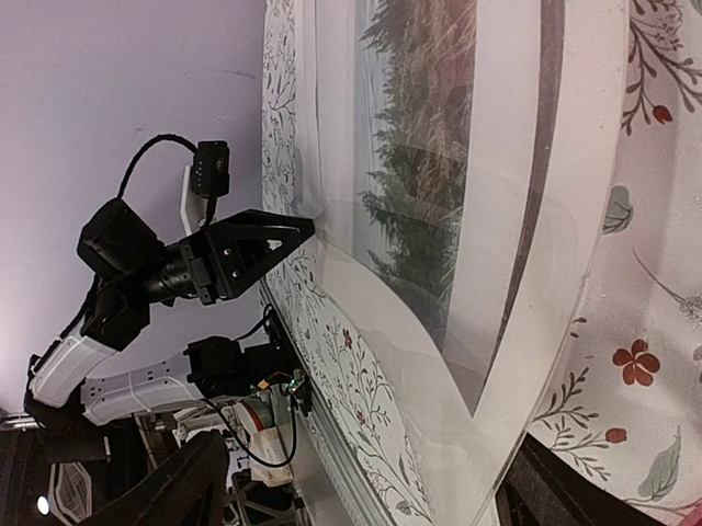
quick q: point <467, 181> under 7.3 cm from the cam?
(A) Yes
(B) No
B
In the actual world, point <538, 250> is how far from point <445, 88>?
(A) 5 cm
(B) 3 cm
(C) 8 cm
C
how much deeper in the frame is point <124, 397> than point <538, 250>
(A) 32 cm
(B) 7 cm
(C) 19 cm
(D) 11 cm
A
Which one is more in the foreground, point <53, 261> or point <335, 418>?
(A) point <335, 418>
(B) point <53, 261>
A
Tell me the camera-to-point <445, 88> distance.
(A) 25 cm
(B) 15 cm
B
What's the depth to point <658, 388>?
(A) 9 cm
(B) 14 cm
A
